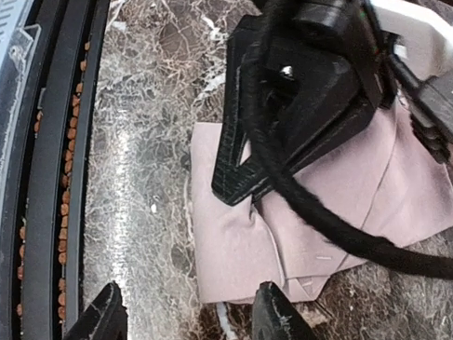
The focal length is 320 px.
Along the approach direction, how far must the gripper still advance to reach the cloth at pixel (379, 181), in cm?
8.2
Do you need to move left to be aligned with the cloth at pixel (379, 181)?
No
